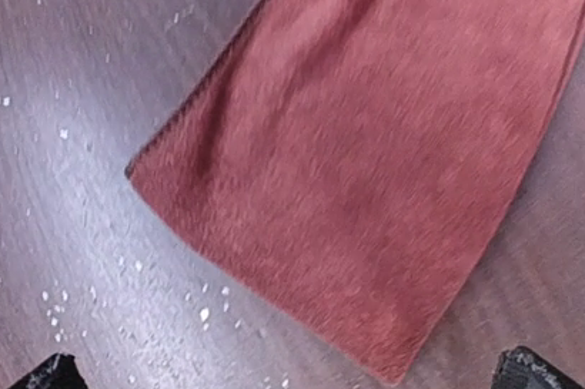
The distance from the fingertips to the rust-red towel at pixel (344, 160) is 12cm.
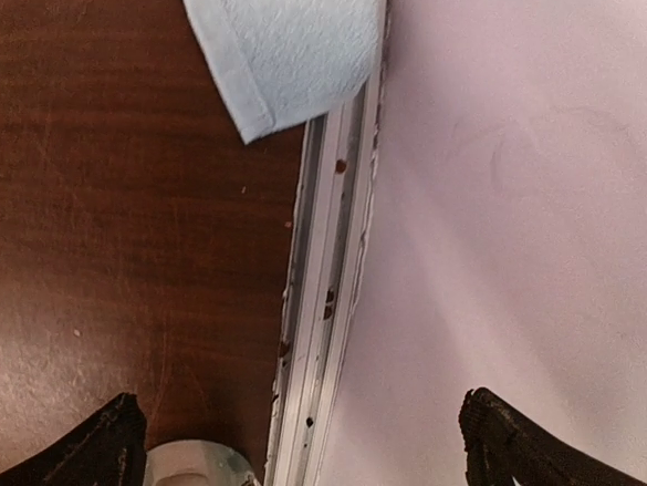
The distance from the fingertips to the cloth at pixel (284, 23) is 16cm.
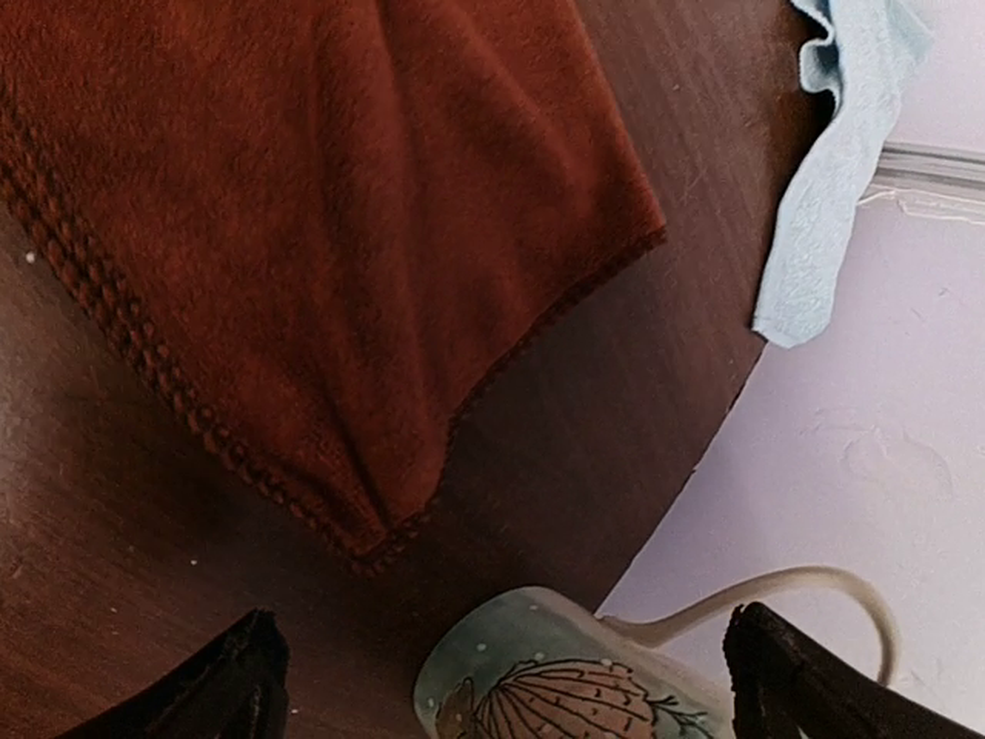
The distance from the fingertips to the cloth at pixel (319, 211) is 9cm.
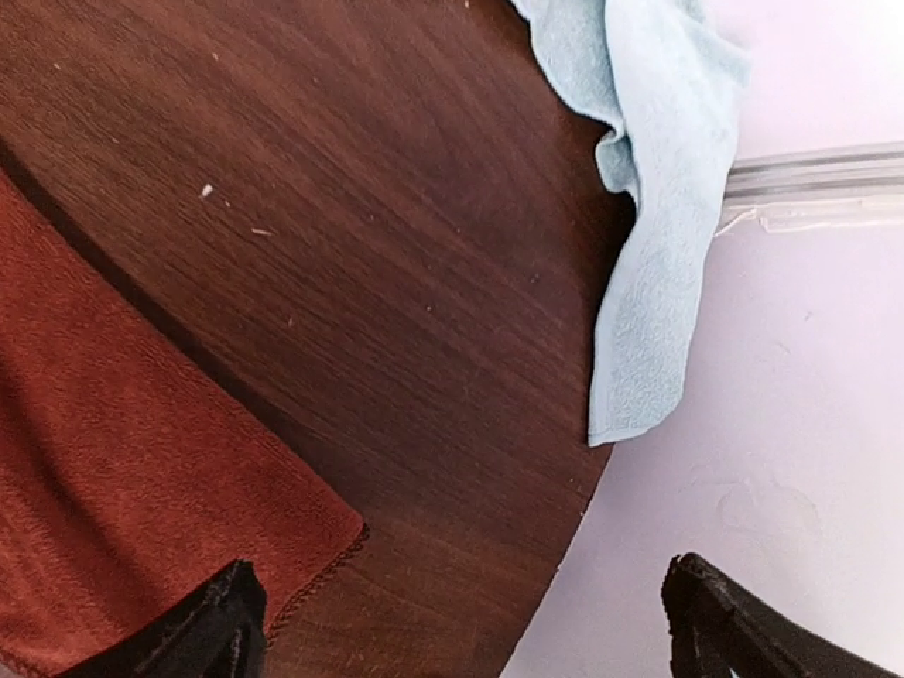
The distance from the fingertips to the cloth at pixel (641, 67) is 28cm.
